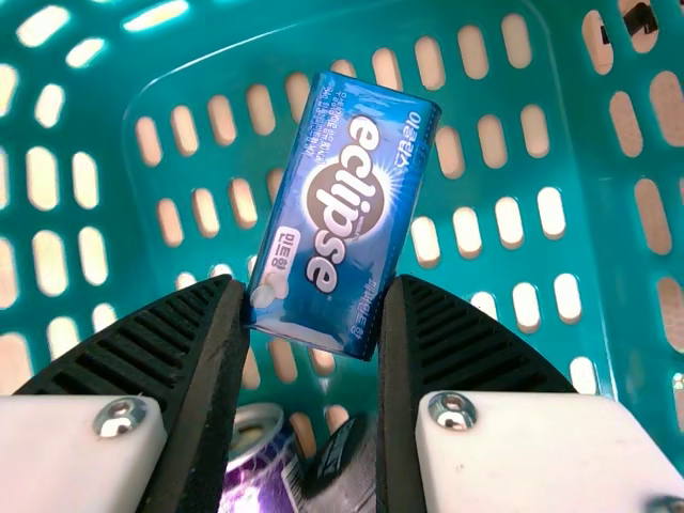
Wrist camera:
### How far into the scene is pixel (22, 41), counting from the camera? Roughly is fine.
Looks like 14 cm.

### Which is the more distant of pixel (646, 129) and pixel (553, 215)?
Pixel (553, 215).

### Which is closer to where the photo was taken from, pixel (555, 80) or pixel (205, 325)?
The closer one is pixel (205, 325).

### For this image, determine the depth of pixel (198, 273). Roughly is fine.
It's 19 cm away.

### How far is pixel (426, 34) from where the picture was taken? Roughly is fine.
17 cm from the camera.

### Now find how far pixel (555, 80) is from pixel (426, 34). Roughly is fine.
6 cm

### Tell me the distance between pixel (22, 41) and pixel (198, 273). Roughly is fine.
Just about 10 cm.

